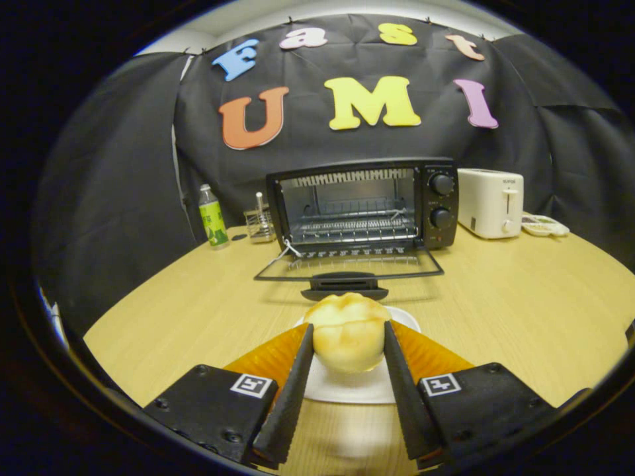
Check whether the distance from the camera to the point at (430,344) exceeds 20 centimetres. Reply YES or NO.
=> NO
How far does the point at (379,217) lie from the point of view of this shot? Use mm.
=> approx. 491 millimetres
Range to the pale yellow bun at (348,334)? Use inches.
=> approx. 4.6 inches
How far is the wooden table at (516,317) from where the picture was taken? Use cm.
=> approx. 15.8 centimetres
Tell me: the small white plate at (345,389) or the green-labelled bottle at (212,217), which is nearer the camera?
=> the small white plate
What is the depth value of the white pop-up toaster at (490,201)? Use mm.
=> approx. 330 millimetres
